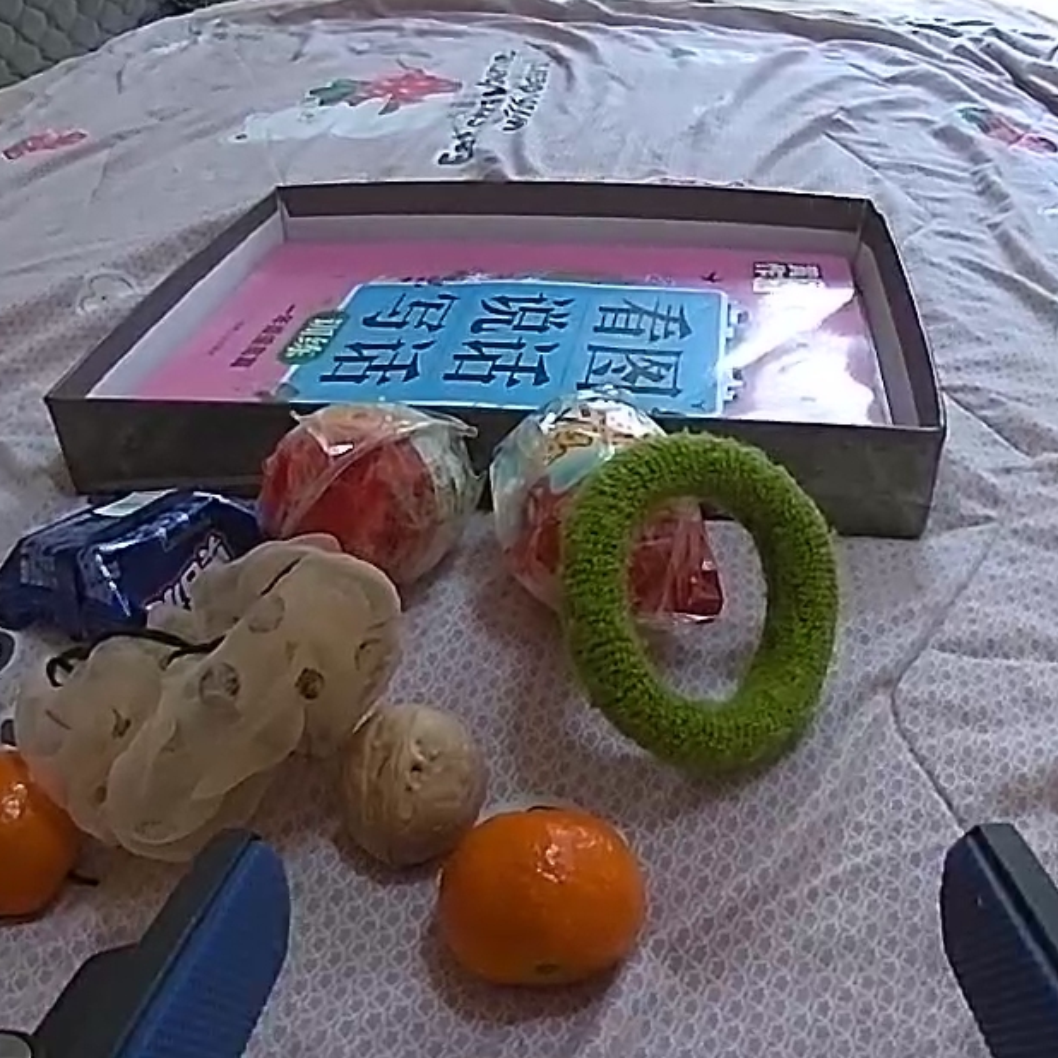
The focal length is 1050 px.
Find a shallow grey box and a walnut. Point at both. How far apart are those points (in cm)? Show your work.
Shallow grey box: pixel (223, 433), depth ≈ 32.3 cm
Walnut: pixel (410, 786), depth ≈ 21.2 cm
Difference across the image ≈ 12.3 cm
Depth difference = 32.3 - 21.2 = 11.1 cm
Distance = √(difference across the image² + depth difference²) = √(12.3² + 11.1²) = 16.6 cm
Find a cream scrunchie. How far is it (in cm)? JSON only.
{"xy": [204, 692], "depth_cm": 18.2}
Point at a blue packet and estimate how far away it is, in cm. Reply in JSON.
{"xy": [117, 553], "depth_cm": 25.5}
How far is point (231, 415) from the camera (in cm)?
31.8
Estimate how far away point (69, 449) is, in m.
0.334
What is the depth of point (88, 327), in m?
0.423
